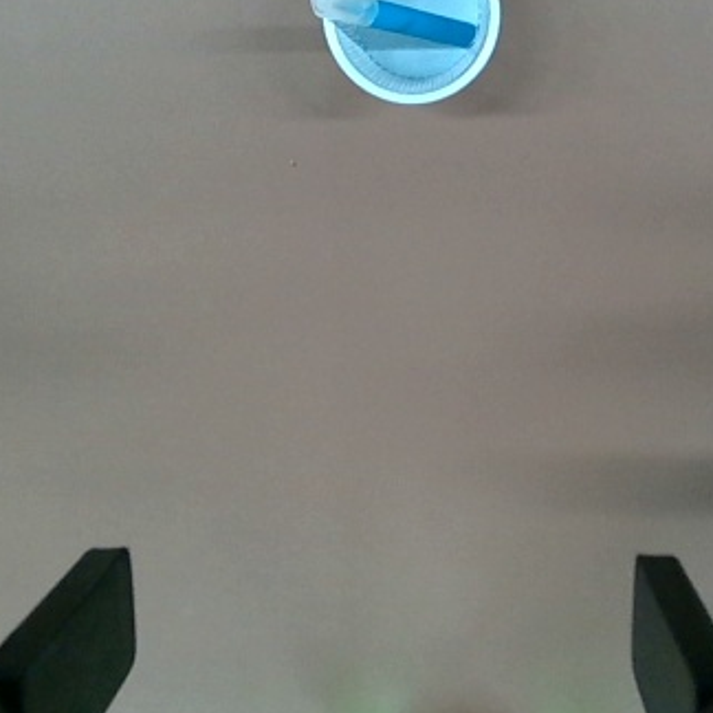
how far ahead of the gripper tips is the blue marker located at [410, 23] along its axis
In meters, please.
About 0.32 meters
